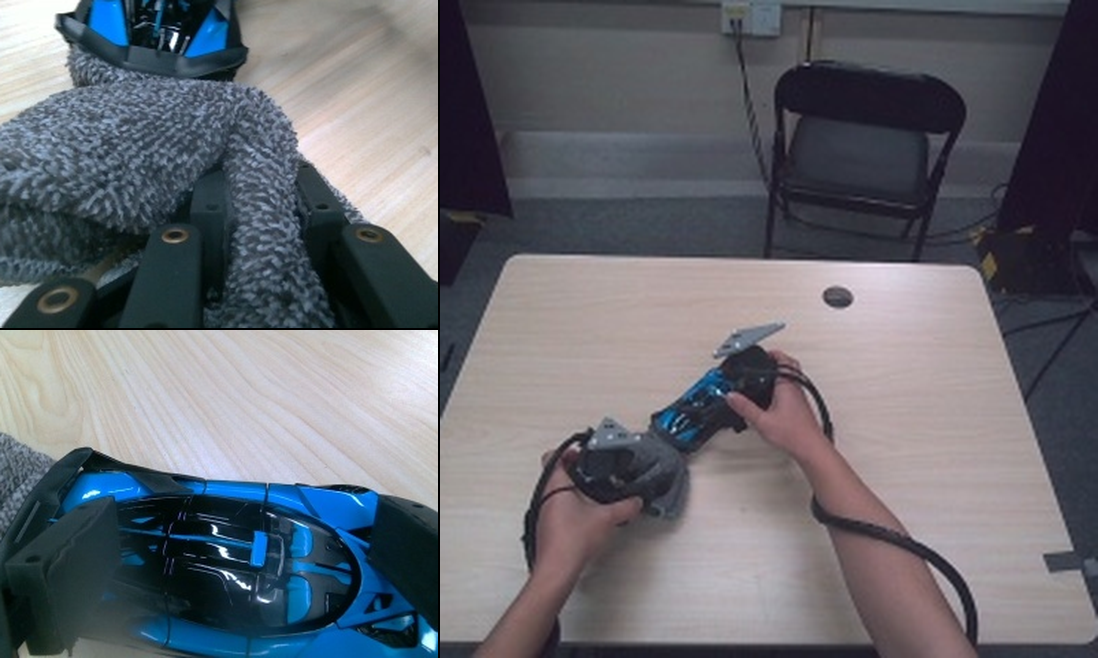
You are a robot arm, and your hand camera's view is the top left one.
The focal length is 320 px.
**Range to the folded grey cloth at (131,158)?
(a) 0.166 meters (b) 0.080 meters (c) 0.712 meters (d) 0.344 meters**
b

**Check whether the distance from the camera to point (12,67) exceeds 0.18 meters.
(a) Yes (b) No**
b

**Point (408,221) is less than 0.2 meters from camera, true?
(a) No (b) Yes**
b

